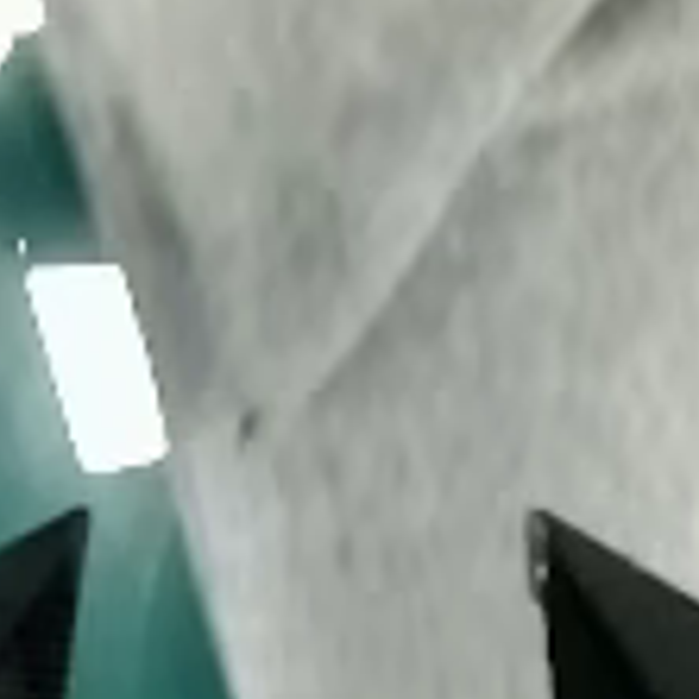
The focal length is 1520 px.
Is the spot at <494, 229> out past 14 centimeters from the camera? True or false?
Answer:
True.
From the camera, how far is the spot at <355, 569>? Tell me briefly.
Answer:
The z-distance from the camera to the spot at <355, 569> is 25.2 centimeters.
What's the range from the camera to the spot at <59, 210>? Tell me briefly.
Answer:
Looking through the camera, the spot at <59, 210> is about 22.9 centimeters away.
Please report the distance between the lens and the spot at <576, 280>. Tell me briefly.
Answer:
Looking through the camera, the spot at <576, 280> is about 23.1 centimeters away.
